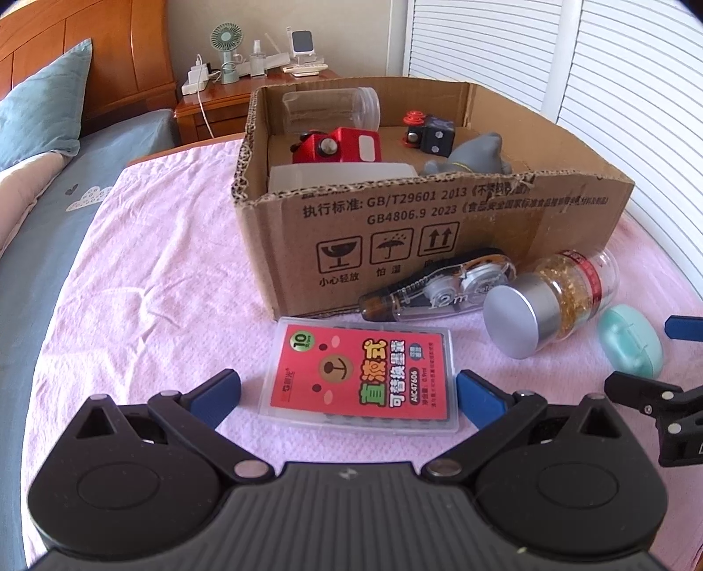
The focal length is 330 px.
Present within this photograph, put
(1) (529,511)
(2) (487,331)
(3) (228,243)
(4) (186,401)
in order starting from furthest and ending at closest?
(3) (228,243)
(2) (487,331)
(4) (186,401)
(1) (529,511)

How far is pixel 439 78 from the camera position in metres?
0.875

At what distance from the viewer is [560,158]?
21.9 cm

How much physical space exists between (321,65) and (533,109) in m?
0.623

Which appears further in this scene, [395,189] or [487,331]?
[487,331]

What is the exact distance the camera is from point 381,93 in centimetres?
30.6

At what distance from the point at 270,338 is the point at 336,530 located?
0.428 ft

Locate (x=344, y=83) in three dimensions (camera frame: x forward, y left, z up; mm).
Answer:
(291, 3, 220)

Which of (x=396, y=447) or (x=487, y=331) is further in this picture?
(x=487, y=331)

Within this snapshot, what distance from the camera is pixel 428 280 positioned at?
0.160 metres

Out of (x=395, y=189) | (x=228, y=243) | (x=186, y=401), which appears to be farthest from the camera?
(x=228, y=243)

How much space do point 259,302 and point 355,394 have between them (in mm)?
80

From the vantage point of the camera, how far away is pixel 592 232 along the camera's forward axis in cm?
17.4

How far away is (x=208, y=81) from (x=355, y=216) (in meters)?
1.070

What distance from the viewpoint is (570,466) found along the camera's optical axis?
0.165 ft

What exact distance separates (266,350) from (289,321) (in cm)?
2.0

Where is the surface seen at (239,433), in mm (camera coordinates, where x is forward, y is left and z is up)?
(133, 49, -63)

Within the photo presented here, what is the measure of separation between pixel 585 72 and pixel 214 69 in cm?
104.2

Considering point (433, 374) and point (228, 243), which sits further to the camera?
point (228, 243)

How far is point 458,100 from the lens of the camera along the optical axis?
32.6 cm

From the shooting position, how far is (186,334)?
0.547ft

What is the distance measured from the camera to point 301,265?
0.467ft

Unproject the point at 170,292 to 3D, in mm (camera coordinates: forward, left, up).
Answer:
(186, 112, 2)
